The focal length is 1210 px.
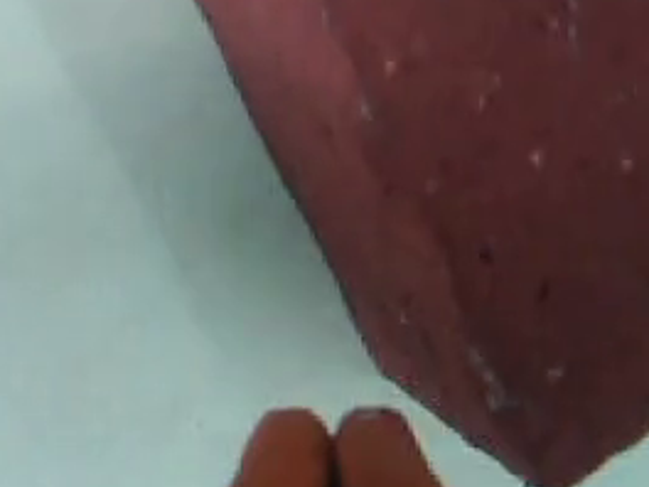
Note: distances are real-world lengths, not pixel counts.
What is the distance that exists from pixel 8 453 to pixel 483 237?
8.2 cm

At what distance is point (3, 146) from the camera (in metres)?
0.158

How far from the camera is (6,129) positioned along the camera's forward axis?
15.7cm

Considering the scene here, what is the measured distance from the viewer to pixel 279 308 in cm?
17.5

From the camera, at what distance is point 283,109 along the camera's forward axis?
14.7cm

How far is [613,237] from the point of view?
12.0 cm

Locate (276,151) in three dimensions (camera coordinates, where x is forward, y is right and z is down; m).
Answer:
(0.163, -0.006, -0.013)

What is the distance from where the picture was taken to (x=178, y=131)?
0.165 metres

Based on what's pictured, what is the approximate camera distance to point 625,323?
0.399 feet

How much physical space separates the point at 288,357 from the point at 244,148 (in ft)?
0.104

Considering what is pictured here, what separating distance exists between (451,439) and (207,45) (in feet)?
0.236

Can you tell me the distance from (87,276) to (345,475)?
2.90 inches

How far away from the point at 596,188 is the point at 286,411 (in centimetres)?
3.7

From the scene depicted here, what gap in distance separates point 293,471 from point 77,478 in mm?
76

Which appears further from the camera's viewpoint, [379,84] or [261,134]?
[261,134]

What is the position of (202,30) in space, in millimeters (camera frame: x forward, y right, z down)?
(163, -17, -29)

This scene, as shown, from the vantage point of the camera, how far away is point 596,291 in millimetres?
120

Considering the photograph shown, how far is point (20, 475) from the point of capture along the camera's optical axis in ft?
0.549

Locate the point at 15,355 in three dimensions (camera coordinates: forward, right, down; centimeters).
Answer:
(16.4, -4.1, 1.5)
